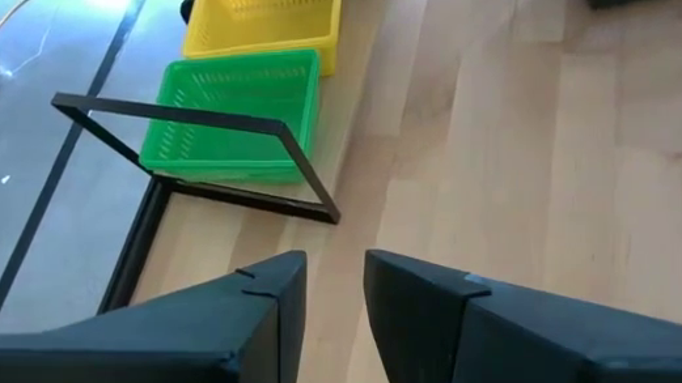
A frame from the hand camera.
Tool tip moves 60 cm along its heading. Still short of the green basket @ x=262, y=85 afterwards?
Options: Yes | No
No
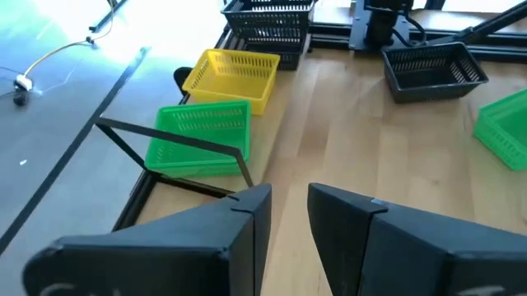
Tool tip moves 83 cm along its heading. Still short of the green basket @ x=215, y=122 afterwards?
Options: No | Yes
No
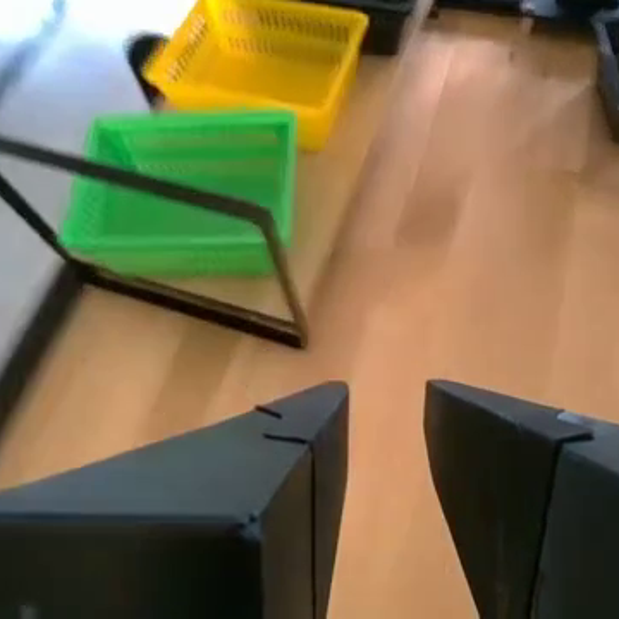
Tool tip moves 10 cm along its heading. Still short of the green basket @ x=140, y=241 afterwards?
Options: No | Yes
Yes
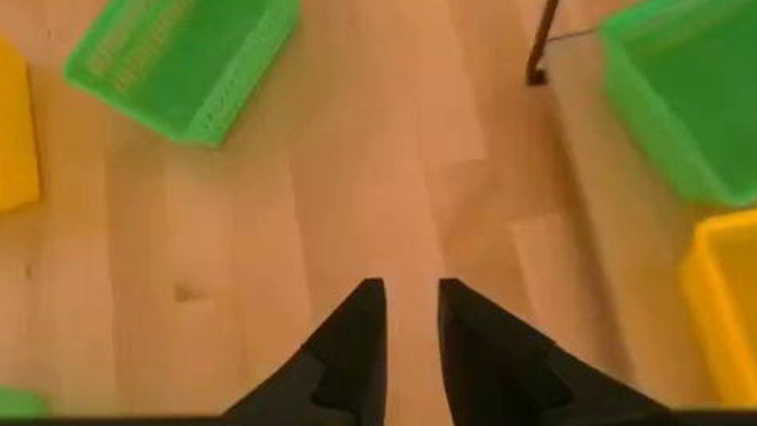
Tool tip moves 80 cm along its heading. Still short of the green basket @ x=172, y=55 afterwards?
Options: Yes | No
No
